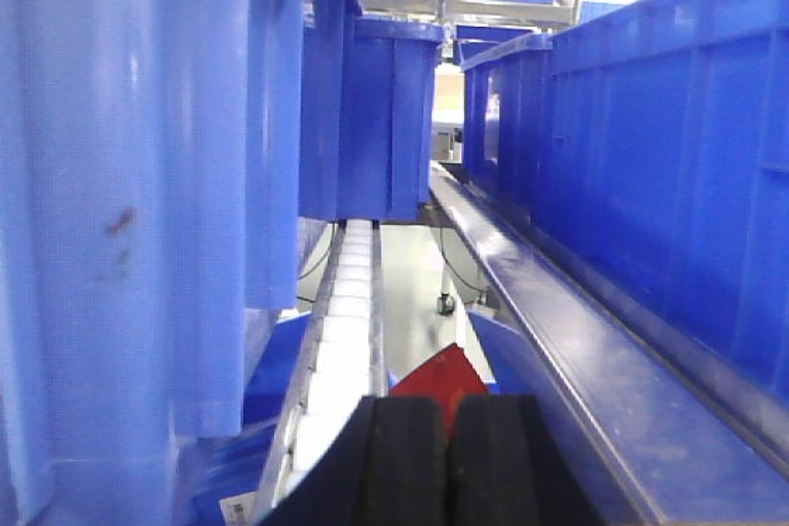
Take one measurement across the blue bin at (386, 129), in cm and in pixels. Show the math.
Actual size ≈ 17.8 cm
Edges: (377, 218), (397, 22)
Size in pixels = √((397 - 377)² + (218 - 22)²) = 197 px
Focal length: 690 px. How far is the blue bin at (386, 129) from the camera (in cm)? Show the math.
Distance = focal length × actual size / size in pixels = 690 × 17.8 / 197 = 62.3 cm
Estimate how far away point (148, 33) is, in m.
0.167
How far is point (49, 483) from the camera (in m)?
0.187
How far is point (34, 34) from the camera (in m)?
0.159
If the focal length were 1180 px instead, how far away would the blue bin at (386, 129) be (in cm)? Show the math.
Distance = focal length × actual size / size in pixels = 1180 × 17.8 / 197 = 106.6 cm
